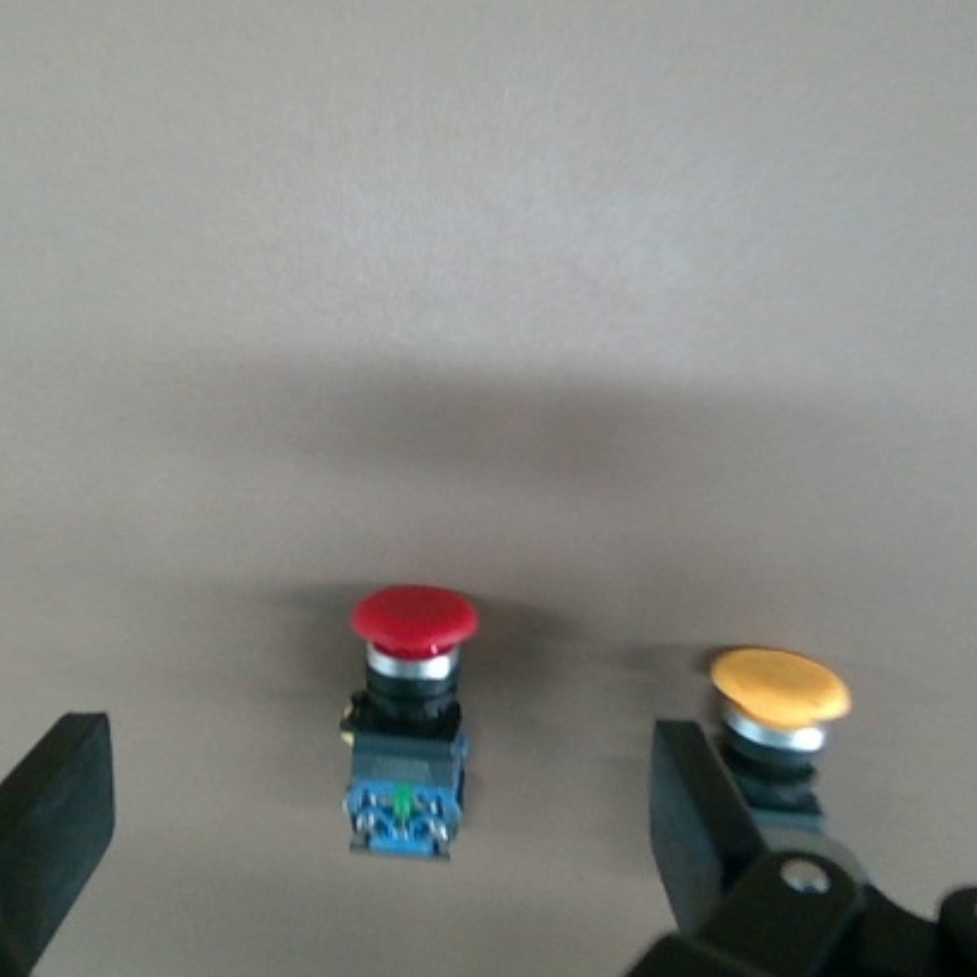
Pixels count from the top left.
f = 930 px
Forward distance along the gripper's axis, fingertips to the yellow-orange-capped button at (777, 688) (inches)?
4.2 inches.
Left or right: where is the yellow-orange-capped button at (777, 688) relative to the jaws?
The answer is right.
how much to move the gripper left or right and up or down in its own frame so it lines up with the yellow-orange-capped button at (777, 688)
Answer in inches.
The gripper should go 4.3 inches right and 1.5 inches down.
